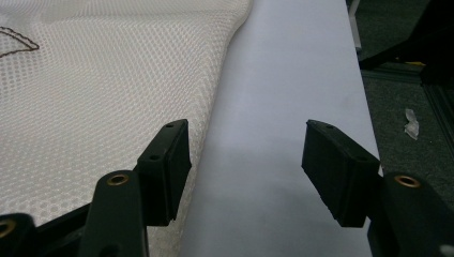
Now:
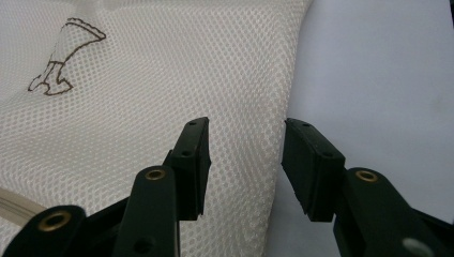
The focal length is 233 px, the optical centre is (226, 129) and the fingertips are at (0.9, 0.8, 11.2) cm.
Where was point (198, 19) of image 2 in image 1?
[133, 32]
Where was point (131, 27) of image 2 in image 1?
[66, 39]
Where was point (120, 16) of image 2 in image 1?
[56, 29]
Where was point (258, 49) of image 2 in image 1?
[187, 56]
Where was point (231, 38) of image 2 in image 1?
[163, 47]
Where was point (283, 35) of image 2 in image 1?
[209, 43]
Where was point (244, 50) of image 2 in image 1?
[174, 57]
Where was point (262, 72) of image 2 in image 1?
[191, 75]
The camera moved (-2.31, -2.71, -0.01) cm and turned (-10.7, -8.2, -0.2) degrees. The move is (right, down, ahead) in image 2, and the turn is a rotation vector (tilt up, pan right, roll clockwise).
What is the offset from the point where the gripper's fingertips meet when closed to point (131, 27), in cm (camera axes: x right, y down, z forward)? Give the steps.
Same point in image 1: (66, 39)
Lens distortion: small
With the camera's turn undone = (66, 39) rotated by (10.7, 8.2, 0.2) degrees = (100, -5)
Disparity in y = -5 - 27 = -32 px
Pixels from centre = -5 - 129 = -134 px
Depth = (focal length × move down - pixels from centre × move ahead) / disparity = (233 × (-2.71) - (-134) × (-0.01)) / (-32) = (-631.43 - 1.34) / (-32) = -632.77 / (-32) = 19.8 cm
Right of the camera = (x - centre x) × depth / focal length = (131 - 226) × 19.8 / 233 = -8.1 cm
Down from the camera = (y - centre y) × depth / focal length = (27 - 129) × 19.8 / 233 = -8.7 cm
From the fingertips = (right, down, depth) - fingertips = (-8.1, -8.7, 19.8) - (0.9, 0.8, 11.2) = (-9.0, -9.5, 8.6) cm
Between the fingers? no
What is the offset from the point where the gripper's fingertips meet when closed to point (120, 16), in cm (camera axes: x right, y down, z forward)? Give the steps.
Same point in image 1: (56, 29)
Lens distortion: small
With the camera's turn undone = (56, 29) rotated by (10.7, 8.2, 0.2) degrees = (89, -16)
Disparity in y = -16 - 16 = -32 px
Pixels from centre = -16 - 129 = -145 px
Depth = (focal length × move down - pixels from centre × move ahead) / disparity = (233 × (-2.71) - (-145) × (-0.01)) / (-32) = (-631.43 - 1.45) / (-32) = -632.88 / (-32) = 19.8 cm
Right of the camera = (x - centre x) × depth / focal length = (120 - 226) × 19.8 / 233 = -9.0 cm
Down from the camera = (y - centre y) × depth / focal length = (16 - 129) × 19.8 / 233 = -9.6 cm
From the fingertips = (right, down, depth) - fingertips = (-9.0, -9.6, 19.8) - (0.9, 0.8, 11.2) = (-9.9, -10.4, 8.6) cm
Between the fingers? no
